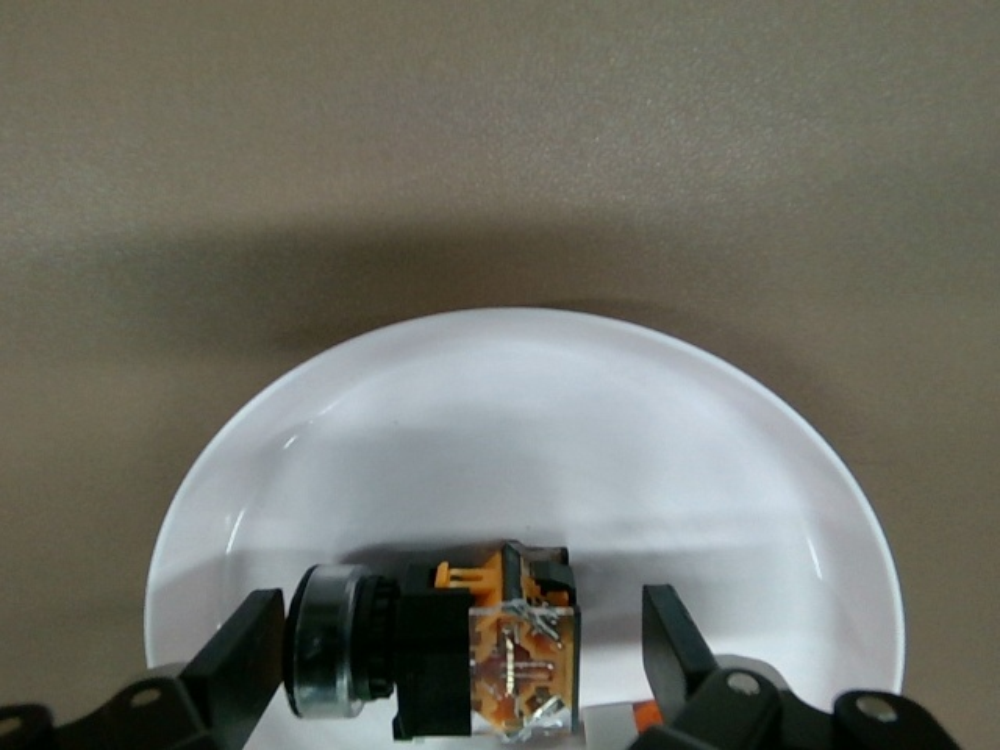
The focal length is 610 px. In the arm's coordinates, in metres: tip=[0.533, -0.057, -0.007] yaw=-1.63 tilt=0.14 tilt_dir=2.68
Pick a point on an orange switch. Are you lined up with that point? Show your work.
Orange switch: at (446, 657)
Going straight down, the gripper lands at: (463, 597)
Gap right in the image: about -0.001 m
Gap up in the image: about 0.004 m
Image right, in the arm's axes = (cos(yaw), sin(yaw)) = (cos(-1.63), sin(-1.63)) = (-0.059, -0.998)
Image up, in the arm's axes = (-sin(yaw), cos(yaw)) = (0.998, -0.059)
Move = gap right * image right + gap up * image up = -0.001 * (-0.059, -0.998) + 0.004 * (0.998, -0.059) = (0.004, 0.001) m
New position = tip + move = (0.533, -0.057) + (0.004, 0.001) = (0.537, -0.056) m
Distance to move = sqrt(0.004^2 + 0.001^2) = 0.004 m
Lined up (within 0.02 m)? 0.004 < 0.02, so yes
